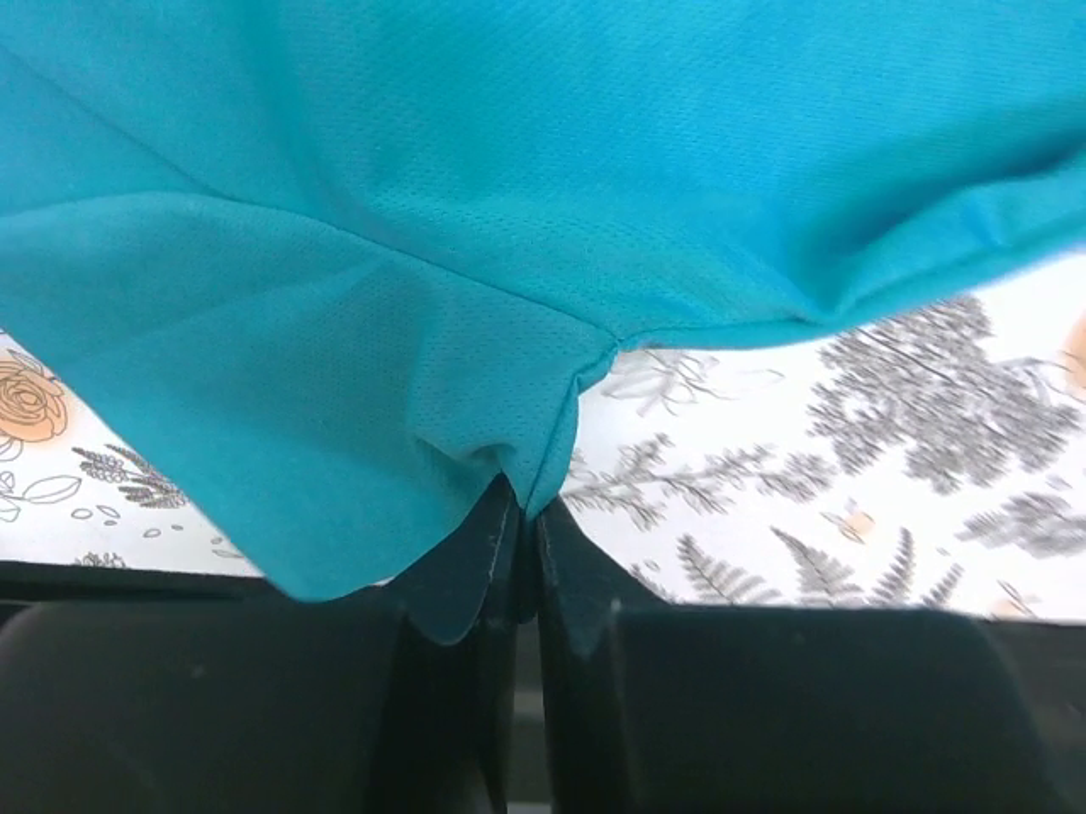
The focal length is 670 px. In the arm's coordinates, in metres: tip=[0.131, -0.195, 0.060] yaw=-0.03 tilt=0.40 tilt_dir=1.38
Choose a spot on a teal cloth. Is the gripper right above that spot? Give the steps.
Teal cloth: pixel (333, 246)
Going straight down, the gripper lands at: (523, 493)
Error right in the image ≈ -0.044 m
Error up in the image ≈ 0.046 m
Image right, in the arm's axes = (cos(yaw), sin(yaw)) = (cos(-0.03), sin(-0.03)) = (1.000, -0.030)
Image up, in the arm's axes = (-sin(yaw), cos(yaw)) = (0.030, 1.000)
Move = error right · image right + error up · image up = -0.044 · (1.000, -0.030) + 0.046 · (0.030, 1.000) = (-0.043, 0.047) m
Goal = tip + move = (0.131, -0.195) + (-0.043, 0.047) = (0.088, -0.148) m
Distance to move = √((-0.043)² + 0.047²) = 0.064 m
Lined up (within 0.02 m)? 0.064 ≥ 0.02, so no
